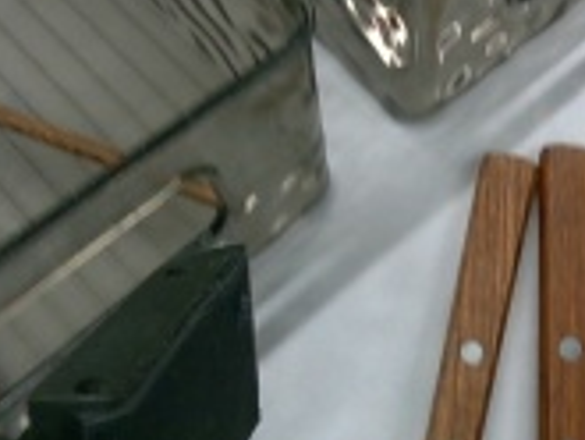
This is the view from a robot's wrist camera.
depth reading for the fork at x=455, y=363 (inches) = 8
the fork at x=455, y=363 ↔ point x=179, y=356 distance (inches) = 5
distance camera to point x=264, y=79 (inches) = 6
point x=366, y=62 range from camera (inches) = 9
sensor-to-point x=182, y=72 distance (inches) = 10
